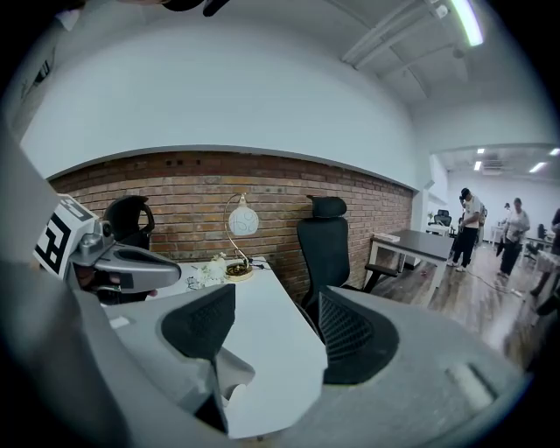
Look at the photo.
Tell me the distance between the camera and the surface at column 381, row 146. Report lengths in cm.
approximately 104.6 cm

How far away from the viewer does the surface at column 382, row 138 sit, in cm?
approximately 104.3 cm

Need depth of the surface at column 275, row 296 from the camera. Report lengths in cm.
approximately 49.3 cm

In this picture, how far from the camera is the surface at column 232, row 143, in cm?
approximately 63.1 cm

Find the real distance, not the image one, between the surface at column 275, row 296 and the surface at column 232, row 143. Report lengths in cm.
approximately 77.1 cm

